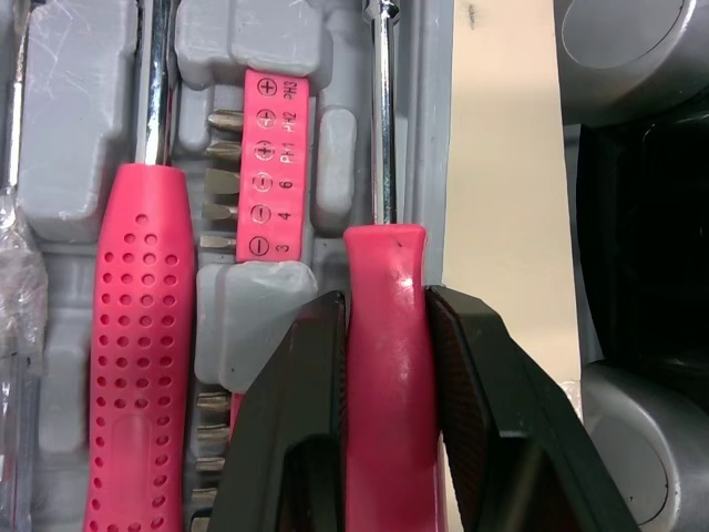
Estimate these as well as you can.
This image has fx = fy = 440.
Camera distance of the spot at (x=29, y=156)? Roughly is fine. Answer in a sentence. I'd say 4 inches.
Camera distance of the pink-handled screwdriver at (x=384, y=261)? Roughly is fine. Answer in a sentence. I'd say 3 inches.
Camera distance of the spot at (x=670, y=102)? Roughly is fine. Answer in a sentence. I'd say 9 inches.
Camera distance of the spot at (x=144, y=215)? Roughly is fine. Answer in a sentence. I'd say 4 inches.
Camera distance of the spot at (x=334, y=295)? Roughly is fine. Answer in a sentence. I'd say 4 inches.
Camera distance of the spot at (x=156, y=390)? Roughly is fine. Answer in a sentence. I'd say 4 inches.
